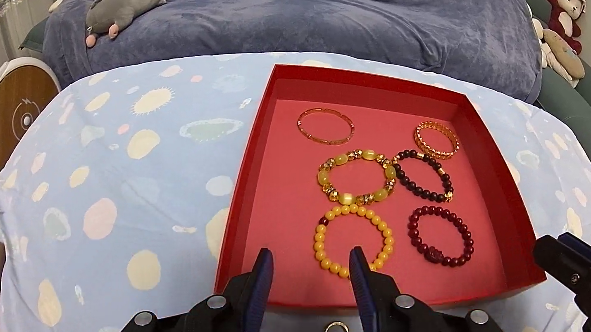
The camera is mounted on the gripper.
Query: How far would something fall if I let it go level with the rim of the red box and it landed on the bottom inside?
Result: 0.044 meters.
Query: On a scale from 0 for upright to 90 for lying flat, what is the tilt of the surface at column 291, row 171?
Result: 89 degrees.
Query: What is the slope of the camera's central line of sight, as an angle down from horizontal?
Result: 49 degrees.
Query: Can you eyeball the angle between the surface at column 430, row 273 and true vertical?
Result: 90 degrees.
